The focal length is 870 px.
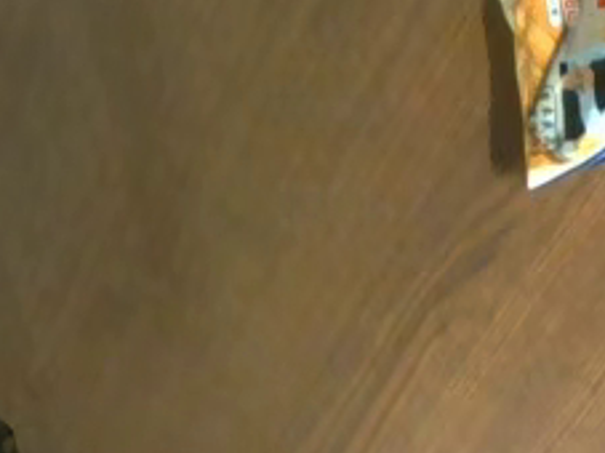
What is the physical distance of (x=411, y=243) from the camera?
1.355ft

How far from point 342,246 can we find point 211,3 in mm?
135

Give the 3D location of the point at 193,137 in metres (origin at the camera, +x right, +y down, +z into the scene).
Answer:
(-0.054, -0.046, 0.450)

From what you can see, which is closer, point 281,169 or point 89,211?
point 281,169

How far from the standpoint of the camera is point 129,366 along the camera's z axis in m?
0.498

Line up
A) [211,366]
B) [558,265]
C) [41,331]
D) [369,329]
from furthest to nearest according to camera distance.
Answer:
[41,331]
[211,366]
[369,329]
[558,265]

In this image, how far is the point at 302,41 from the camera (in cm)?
41.4

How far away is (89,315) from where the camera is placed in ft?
1.648

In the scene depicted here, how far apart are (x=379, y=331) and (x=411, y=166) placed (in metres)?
0.085

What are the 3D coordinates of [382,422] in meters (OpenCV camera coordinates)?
(0.041, 0.097, 0.441)

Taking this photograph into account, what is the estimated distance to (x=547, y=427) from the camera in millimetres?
405

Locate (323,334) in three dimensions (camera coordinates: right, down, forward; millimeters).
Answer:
(12, 53, 444)

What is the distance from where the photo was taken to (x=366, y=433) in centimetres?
44.6

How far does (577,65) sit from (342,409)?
224mm

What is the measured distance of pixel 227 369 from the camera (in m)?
0.472

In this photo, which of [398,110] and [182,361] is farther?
[182,361]

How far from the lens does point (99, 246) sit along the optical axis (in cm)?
49.0

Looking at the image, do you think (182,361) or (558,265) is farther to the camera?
(182,361)

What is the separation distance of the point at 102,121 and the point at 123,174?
0.030m

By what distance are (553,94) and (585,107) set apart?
0.082 feet

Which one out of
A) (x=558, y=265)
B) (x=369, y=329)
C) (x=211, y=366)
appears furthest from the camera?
(x=211, y=366)

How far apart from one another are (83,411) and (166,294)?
0.306 ft

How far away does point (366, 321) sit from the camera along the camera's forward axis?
43.2 centimetres
